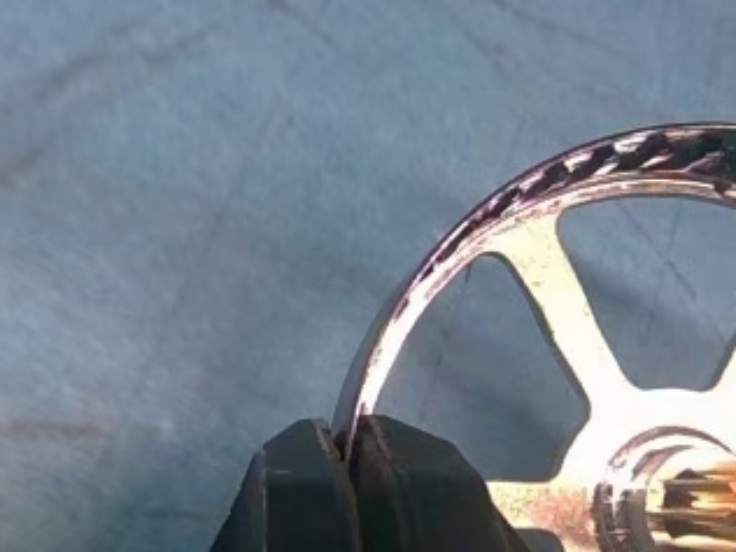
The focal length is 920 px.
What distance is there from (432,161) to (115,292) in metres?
0.06

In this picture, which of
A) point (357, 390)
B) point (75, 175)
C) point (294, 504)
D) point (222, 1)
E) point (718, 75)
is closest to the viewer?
point (294, 504)

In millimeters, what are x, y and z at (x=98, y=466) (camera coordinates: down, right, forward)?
(25, -35, 117)

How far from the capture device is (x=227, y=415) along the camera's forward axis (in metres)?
0.13

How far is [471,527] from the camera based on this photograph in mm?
75

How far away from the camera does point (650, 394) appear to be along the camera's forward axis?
0.363ft

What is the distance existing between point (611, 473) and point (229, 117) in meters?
0.08

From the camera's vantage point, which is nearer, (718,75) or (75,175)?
(75,175)

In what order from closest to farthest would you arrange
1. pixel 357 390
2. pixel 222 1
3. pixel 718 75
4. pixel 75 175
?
pixel 357 390 < pixel 75 175 < pixel 222 1 < pixel 718 75

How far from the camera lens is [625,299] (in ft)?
0.55

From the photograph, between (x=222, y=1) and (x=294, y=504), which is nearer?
(x=294, y=504)

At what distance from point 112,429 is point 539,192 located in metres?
0.06

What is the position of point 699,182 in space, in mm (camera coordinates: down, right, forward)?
(-11, 40, 119)

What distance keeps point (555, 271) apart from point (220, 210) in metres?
0.05

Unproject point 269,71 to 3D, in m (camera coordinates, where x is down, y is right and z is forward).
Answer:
(-0.033, -0.016, 0.150)

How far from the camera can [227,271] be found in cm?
13.4

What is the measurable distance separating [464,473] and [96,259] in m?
0.07

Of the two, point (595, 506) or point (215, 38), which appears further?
point (215, 38)

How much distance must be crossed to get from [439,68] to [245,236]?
0.167 feet

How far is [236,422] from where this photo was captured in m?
0.13

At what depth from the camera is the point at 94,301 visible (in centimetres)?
12.4

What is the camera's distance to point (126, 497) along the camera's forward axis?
0.385 feet

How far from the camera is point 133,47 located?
0.461 ft
